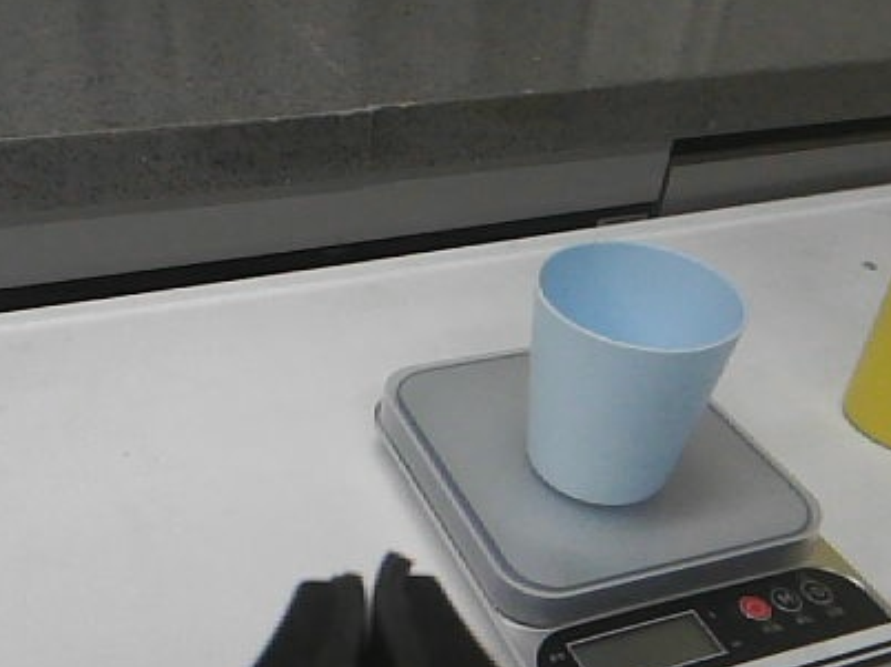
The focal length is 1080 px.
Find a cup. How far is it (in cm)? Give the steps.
Location: (637, 324)
Endpoints: (552, 485), (665, 251)
Span in pixels = sqrt((665 - 552)^2 + (485 - 251)^2) = 260 px
True span: about 10.0 cm
Depth = focal length * true span / span in pixels = 1080 * 10.0 / 260 = 41.5 cm
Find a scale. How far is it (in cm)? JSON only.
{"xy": [685, 626], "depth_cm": 39.5}
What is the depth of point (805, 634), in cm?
39.6
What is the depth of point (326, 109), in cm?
57.0
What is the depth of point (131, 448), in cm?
49.0
